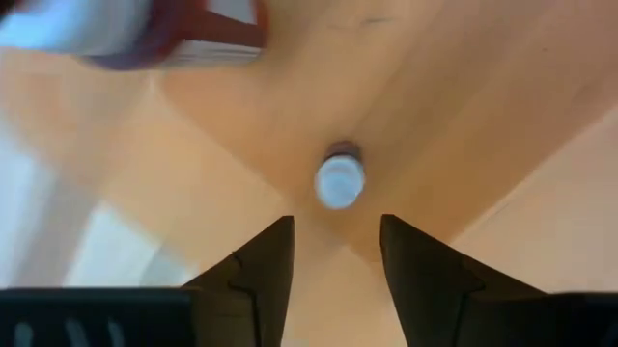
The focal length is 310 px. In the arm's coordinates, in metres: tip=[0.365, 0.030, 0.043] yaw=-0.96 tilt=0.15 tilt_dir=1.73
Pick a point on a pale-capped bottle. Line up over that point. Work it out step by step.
Pale-capped bottle: at (339, 180)
Going straight down, the gripper lands at: (341, 217)
Gap right in the image: about -0.001 m
Gap up in the image: about 0.016 m
Image right, in the arm's axes = (cos(yaw), sin(yaw)) = (cos(-0.96), sin(-0.96)) = (0.574, -0.819)
Image up, in the arm's axes = (-sin(yaw), cos(yaw)) = (0.819, 0.574)
Move = gap right * image right + gap up * image up = -0.001 * (0.574, -0.819) + 0.016 * (0.819, 0.574) = (0.013, 0.010) m
Target = tip + move = (0.365, 0.030) + (0.013, 0.010) = (0.378, 0.040) m
Distance to move = sqrt(0.013^2 + 0.010^2) = 0.016 m
Lined up before moving (within 0.02 m)? 0.016 < 0.02, so yes
